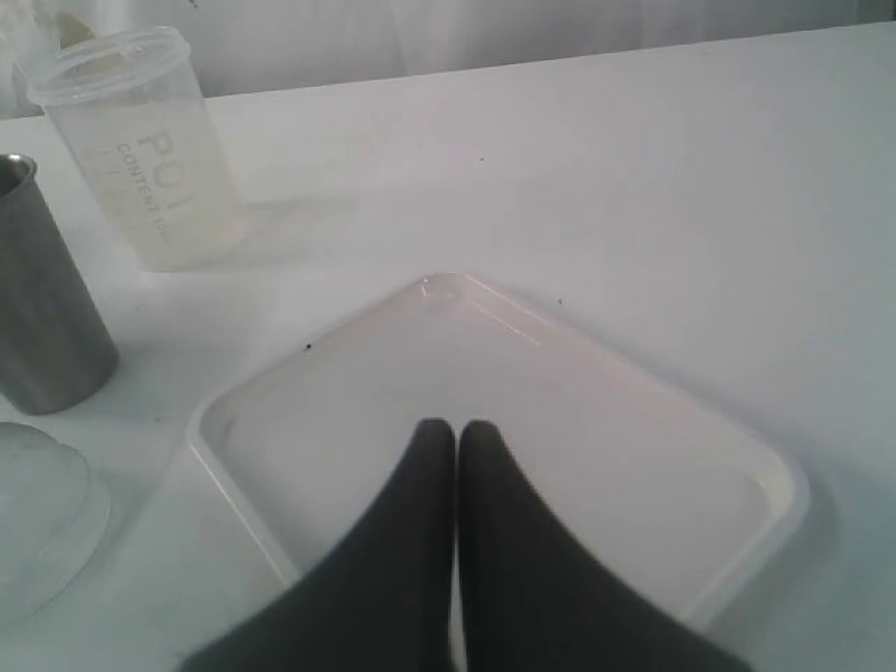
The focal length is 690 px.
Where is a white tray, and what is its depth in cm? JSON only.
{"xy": [777, 483], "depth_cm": 27.9}
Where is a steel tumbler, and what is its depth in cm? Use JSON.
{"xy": [42, 310], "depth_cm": 35.5}
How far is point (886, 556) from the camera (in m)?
0.252
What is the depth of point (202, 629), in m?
0.271
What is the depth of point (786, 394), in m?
0.320
